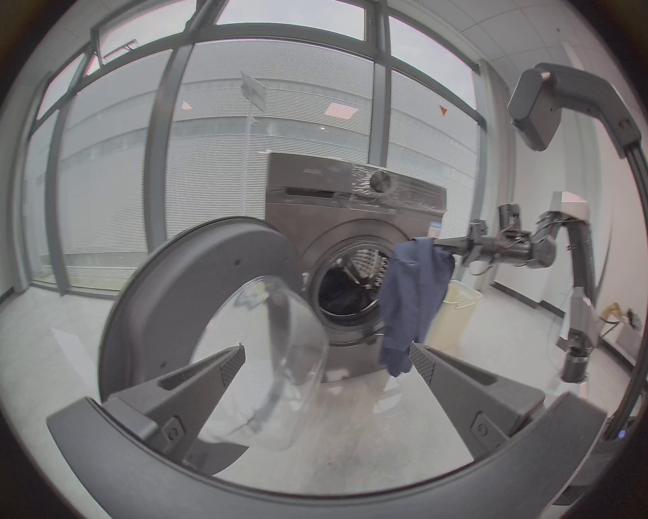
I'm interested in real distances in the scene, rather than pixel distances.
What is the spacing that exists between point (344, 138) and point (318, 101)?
0.324 meters

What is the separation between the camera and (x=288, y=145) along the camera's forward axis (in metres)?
0.998

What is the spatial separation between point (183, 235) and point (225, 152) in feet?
3.654

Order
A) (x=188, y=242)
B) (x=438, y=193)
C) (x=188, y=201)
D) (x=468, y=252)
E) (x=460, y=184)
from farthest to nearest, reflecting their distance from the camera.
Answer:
(x=460, y=184), (x=188, y=201), (x=438, y=193), (x=468, y=252), (x=188, y=242)

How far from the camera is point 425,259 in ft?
1.054

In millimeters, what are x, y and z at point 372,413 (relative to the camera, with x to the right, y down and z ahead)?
(189, 602, 531)

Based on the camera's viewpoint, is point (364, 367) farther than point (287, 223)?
Yes

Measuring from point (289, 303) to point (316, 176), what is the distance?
29.5cm

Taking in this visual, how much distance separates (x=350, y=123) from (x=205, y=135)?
38.89 inches

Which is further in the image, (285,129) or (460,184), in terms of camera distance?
(460,184)

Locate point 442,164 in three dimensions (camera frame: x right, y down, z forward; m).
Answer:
(1.120, -0.896, 1.338)

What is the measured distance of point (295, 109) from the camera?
3.049 ft

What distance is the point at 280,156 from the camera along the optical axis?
36.7cm

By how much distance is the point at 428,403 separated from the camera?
0.546 metres

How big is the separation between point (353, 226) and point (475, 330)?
4.429 ft

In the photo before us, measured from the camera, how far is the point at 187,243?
138 millimetres

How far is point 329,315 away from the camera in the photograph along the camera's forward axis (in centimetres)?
61.7

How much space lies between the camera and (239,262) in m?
0.193

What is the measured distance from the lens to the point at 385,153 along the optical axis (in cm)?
104.0

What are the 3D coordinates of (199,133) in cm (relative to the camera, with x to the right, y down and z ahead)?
(-79.6, -80.6, 82.3)

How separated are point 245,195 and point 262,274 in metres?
0.960

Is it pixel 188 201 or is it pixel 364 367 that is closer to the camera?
pixel 364 367

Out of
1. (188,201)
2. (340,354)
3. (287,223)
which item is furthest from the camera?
(188,201)
